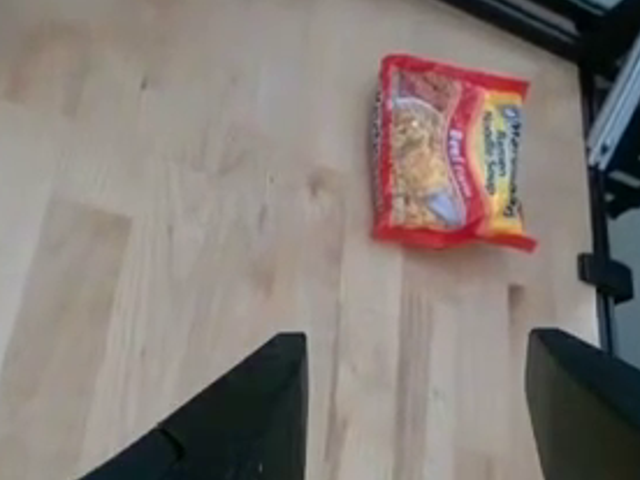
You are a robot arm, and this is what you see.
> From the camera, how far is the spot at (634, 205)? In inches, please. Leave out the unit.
35.3
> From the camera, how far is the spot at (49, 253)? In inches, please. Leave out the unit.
16.6
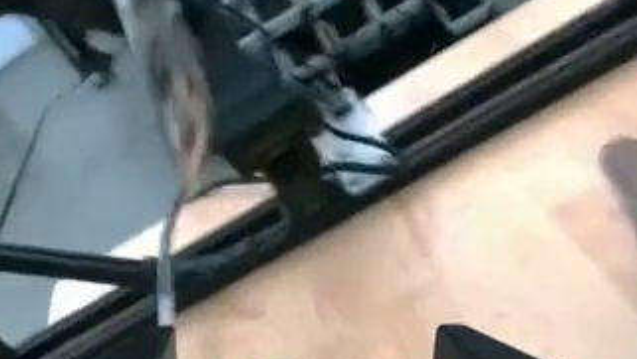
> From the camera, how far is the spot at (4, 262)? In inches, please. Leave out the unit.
21.3
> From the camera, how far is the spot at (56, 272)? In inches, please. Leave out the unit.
22.0
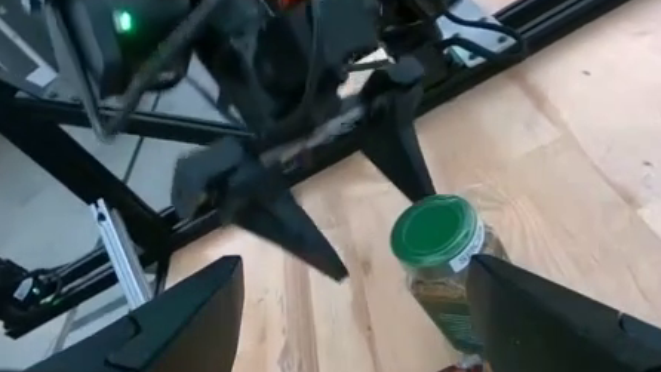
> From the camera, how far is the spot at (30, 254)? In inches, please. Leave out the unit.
115.7
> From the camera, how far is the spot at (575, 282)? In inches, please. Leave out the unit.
11.6
